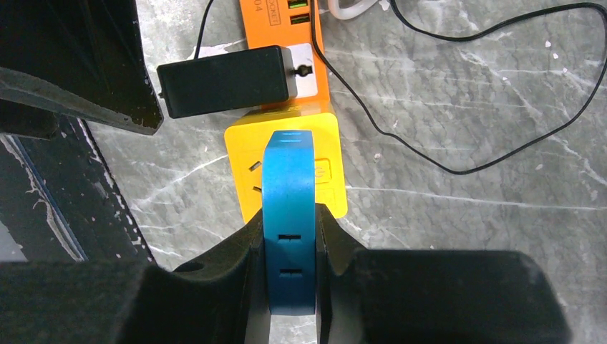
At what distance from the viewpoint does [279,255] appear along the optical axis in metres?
0.100

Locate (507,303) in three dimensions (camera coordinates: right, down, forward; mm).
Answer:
(20, 13, 31)

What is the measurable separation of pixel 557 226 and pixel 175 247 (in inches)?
13.39

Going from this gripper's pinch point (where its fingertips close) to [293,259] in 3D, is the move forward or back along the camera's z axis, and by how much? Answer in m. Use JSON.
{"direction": "back", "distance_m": 0.049}

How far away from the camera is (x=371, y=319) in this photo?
0.039m

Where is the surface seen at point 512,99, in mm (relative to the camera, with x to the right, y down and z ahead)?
(156, -54, 235)

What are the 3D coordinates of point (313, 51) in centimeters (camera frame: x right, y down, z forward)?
(0.3, -7.8, 20.2)

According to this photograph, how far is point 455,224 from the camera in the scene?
26.8cm

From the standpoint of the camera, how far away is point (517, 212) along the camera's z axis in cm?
26.2

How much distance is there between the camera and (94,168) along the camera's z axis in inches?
10.50

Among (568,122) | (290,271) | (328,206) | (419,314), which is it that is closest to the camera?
(419,314)

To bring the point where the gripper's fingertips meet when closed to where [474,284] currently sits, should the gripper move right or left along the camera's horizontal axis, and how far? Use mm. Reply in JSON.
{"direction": "right", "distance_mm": 23}

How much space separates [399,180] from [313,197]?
18.0 centimetres

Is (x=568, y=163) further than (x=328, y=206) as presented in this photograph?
Yes

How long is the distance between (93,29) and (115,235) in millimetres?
242

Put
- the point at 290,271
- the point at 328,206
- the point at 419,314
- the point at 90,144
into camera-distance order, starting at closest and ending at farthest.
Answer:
1. the point at 419,314
2. the point at 290,271
3. the point at 328,206
4. the point at 90,144

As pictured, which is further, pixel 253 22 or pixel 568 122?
pixel 568 122

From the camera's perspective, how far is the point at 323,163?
162 millimetres

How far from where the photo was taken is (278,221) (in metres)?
0.096

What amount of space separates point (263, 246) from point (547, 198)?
265 mm

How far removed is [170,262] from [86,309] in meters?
0.294

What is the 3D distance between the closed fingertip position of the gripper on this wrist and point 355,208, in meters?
0.128

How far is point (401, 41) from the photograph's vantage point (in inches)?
8.93

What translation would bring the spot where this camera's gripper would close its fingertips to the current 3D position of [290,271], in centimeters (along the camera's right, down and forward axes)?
(0.0, 1.4, -4.8)

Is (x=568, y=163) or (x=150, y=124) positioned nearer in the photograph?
(x=150, y=124)

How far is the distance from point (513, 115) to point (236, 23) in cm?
22.3

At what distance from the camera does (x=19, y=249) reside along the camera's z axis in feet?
0.955
